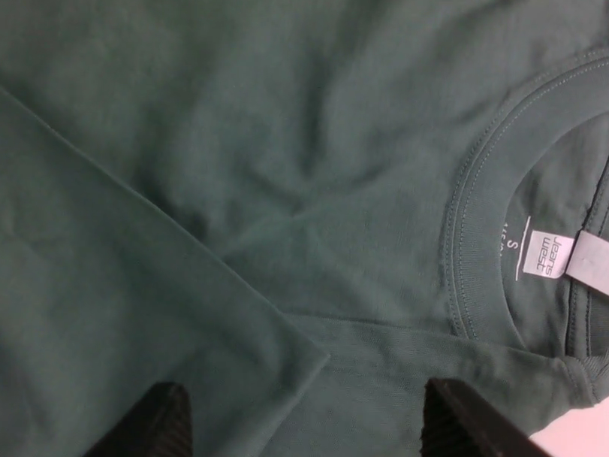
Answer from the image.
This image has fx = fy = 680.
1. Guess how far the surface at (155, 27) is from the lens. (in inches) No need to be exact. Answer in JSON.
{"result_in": 11}
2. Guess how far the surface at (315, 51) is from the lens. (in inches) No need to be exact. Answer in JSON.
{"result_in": 12}
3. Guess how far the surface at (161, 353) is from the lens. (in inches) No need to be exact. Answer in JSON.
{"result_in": 11}
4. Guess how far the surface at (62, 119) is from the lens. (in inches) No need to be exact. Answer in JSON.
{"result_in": 11}
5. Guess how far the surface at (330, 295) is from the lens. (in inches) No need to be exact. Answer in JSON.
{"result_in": 12}
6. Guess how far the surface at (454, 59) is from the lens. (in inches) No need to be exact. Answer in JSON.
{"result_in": 12}
